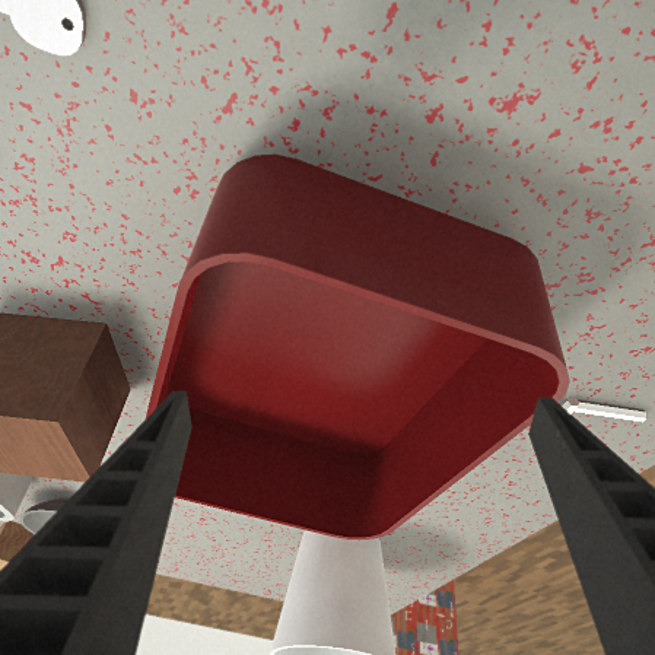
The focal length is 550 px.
Compute the x-y correction (end-effector frame, no approach) needed to point the gripper at the key located at (26, 6). (in centimeters) -> 10.2 cm to the left; 8.9 cm up
Compute the x-y correction (end-effector frame, no approach) needed to point the gripper at point (247, 209). (in centimeters) -> 3.5 cm to the left; 3.3 cm up
How far forward of the tool tip is the key located at (26, 6), along the tool axis? (in centimeters) -> 8.0 cm
am i left of the cube located at (37, 397)
Reply YES or NO. -> NO
What is the separation between the fingertips and the bin located at (343, 366)? (in centimeters) -> 13.6 cm
